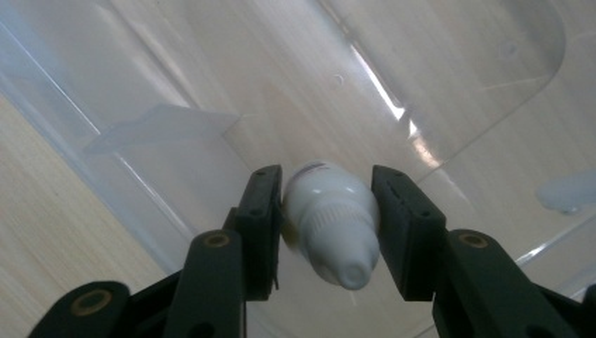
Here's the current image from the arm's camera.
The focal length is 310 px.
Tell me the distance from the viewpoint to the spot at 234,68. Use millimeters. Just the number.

168

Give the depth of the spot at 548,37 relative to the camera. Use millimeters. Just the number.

159

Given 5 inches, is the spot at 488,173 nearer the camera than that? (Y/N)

N

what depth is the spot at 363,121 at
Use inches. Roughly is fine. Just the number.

7

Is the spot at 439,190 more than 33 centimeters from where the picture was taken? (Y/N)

N

